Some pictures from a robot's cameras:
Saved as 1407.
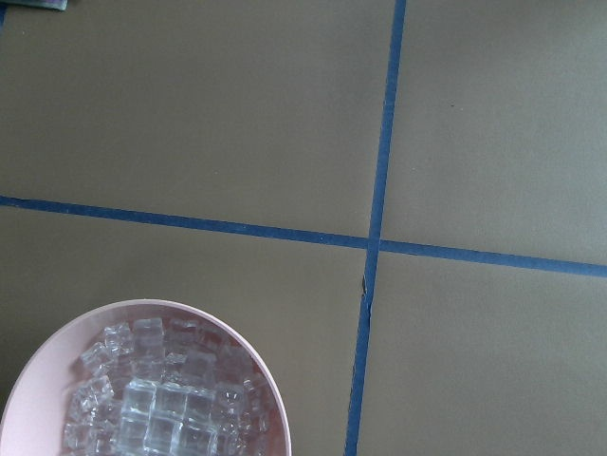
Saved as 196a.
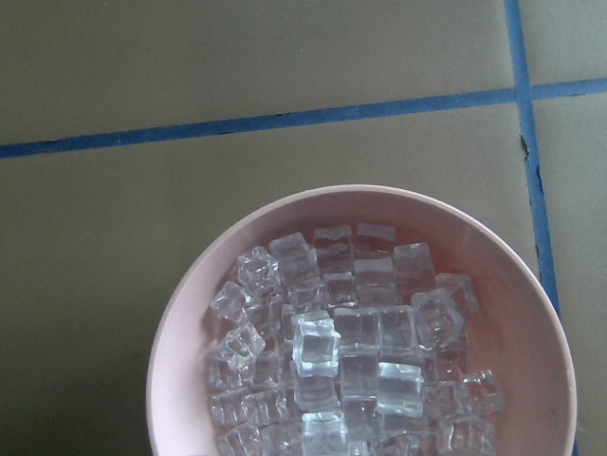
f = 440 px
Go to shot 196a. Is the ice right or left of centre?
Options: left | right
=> right
